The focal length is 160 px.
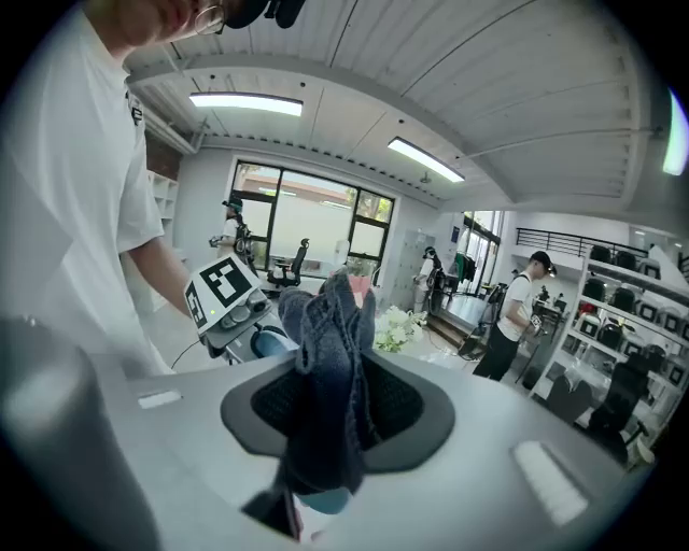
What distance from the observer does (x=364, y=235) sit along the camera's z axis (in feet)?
12.111

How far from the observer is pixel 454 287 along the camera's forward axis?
4100 millimetres

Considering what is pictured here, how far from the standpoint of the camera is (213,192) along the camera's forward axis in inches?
96.20

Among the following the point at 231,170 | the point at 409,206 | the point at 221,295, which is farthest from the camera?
the point at 409,206

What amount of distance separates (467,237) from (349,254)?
3778 millimetres

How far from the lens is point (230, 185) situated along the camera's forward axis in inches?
100.11

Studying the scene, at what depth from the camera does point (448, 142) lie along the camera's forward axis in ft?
4.585

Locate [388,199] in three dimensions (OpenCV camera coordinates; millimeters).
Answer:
(1134, -1684, 3647)

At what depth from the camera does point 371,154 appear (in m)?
2.527

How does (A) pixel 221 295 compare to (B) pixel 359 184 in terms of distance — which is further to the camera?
(B) pixel 359 184

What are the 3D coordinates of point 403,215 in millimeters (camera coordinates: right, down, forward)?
(1438, -1247, 3519)

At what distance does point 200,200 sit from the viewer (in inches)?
94.02

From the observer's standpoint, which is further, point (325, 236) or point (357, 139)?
point (325, 236)

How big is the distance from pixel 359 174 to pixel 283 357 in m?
3.630

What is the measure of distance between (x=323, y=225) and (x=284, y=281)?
148.2 centimetres

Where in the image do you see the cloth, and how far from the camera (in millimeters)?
[328, 387], 77 millimeters

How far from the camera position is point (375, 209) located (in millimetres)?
3624

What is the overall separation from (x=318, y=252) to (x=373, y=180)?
1951 millimetres

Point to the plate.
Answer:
(269, 342)
